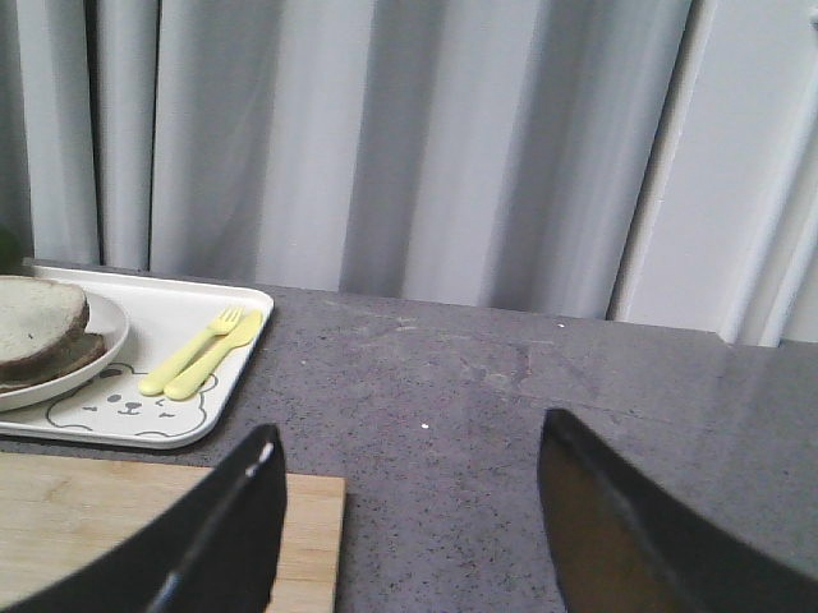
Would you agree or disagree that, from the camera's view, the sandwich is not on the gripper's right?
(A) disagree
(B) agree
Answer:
B
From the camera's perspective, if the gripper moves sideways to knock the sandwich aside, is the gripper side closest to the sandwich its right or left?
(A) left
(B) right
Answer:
A
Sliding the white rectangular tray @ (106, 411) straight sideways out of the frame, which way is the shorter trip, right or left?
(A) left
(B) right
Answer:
A
